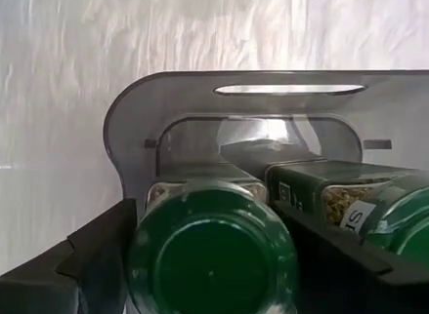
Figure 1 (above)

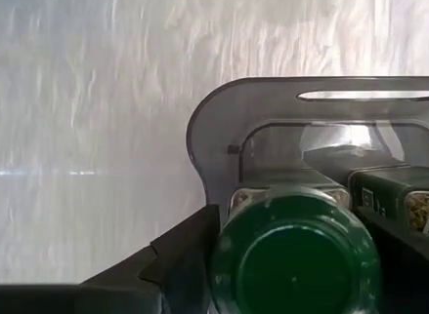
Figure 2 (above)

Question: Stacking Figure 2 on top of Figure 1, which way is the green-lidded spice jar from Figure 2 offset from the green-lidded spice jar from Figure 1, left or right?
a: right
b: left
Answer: a

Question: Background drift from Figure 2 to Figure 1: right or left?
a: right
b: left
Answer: b

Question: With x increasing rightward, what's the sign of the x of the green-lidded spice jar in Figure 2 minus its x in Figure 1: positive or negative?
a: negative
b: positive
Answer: b

